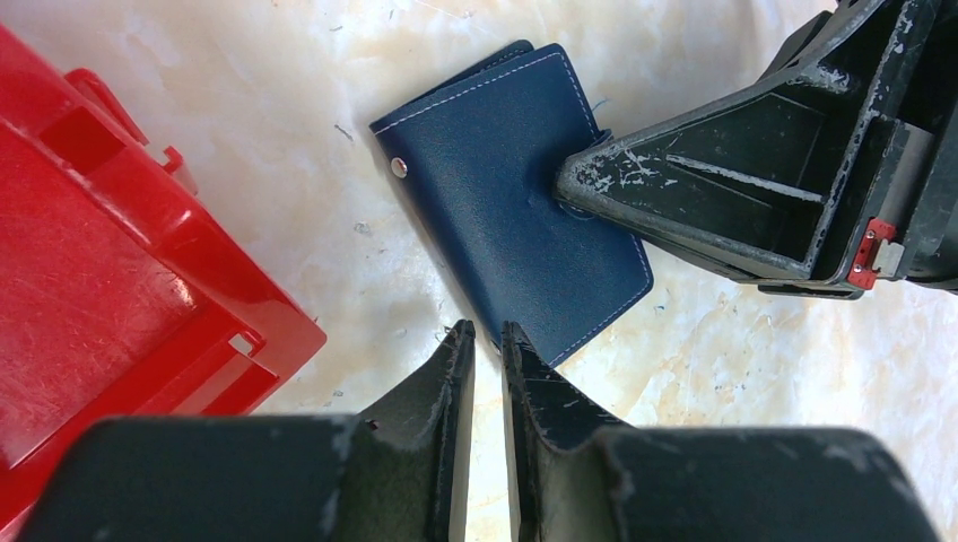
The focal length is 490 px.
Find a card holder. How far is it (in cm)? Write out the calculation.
Position in the image: (477, 141)
Opposite edges: (457, 76), (601, 329)
Apparent size = sqrt((601 - 457)**2 + (329 - 76)**2) = 291 px
True size ~ 10.5 cm
Distance from the camera = focal length * true size / apparent size = 490 * 10.5 / 291 = 17.7 cm
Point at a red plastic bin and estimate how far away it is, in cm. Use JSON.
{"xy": [154, 328], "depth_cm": 13.6}
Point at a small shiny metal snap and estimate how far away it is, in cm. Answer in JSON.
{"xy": [397, 164], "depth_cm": 15.5}
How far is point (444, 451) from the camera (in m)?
0.074
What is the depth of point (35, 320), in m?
0.124
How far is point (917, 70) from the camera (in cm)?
14.4
